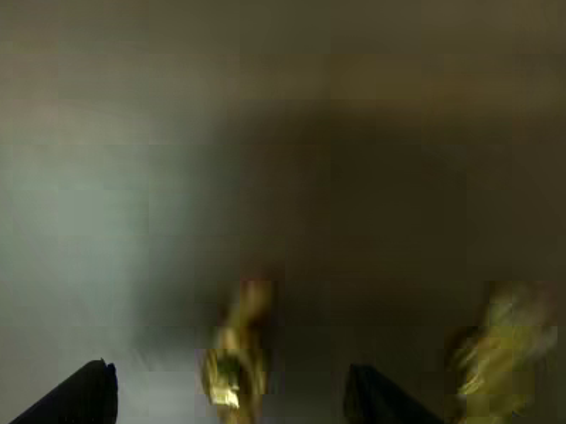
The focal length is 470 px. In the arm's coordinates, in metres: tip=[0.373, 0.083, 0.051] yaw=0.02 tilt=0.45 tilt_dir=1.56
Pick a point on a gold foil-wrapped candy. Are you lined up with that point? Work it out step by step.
Gold foil-wrapped candy: at (234, 375)
Spot straight below the gripper: (237, 304)
Gap right in the picture ≈ 0.000 m
Gap up in the picture ≈ -0.021 m
Picture right, in the arm's axes = (cos(yaw), sin(yaw)) = (cos(0.02), sin(0.02)) = (1.000, 0.020)
Picture up, in the arm's axes = (-sin(yaw), cos(yaw)) = (-0.020, 1.000)
Move = gap right × picture right + gap up × picture up = 0.000 × (1.000, 0.020) + (-0.021) × (-0.020, 1.000) = (0.000, -0.021) m
Target = tip + move = (0.373, 0.083) + (0.000, -0.021) = (0.373, 0.062) m
Length of the move = √(0.000² + (-0.021)²) = 0.021 m
Lined up (within 0.02 m)? 0.021 ≥ 0.02, so no
